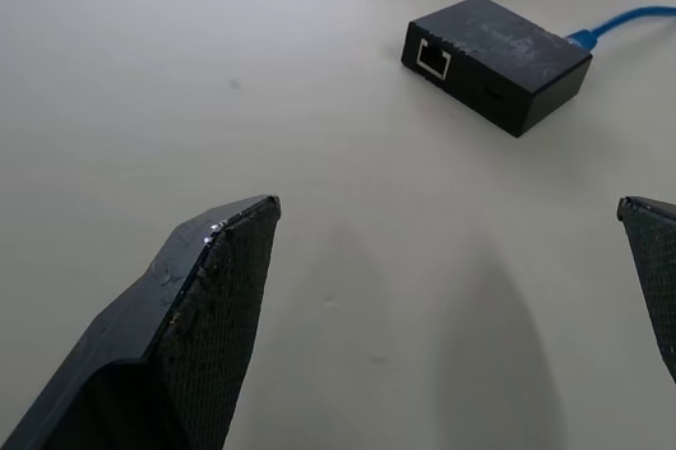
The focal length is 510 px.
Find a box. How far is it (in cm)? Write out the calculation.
Position in the image: (501, 61)
Opposite edges: (412, 20), (565, 101)
Apparent size = √((565 − 412)² + (101 − 20)²) = 173 px
True size ≈ 6.2 cm
Distance from the camera = focal length × true size ÷ apparent size = 510 × 6.2 ÷ 173 = 18.3 cm
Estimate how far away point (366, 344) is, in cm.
10.3
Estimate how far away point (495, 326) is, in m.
0.11
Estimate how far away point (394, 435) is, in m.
0.09
